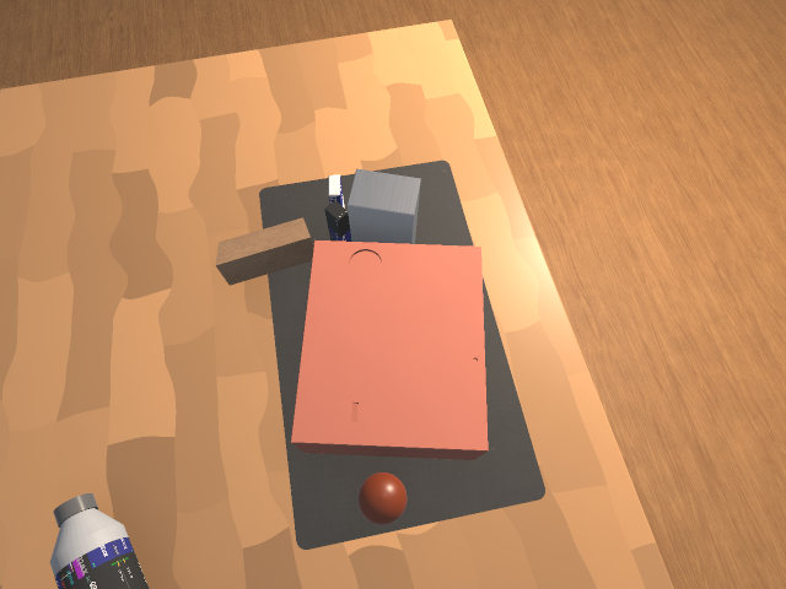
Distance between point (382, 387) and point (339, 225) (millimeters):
171 mm
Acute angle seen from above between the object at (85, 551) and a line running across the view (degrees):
57°
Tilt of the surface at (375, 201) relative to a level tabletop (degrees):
1°
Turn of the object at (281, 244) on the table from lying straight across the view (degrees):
19°
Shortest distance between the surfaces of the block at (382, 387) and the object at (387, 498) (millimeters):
16 mm
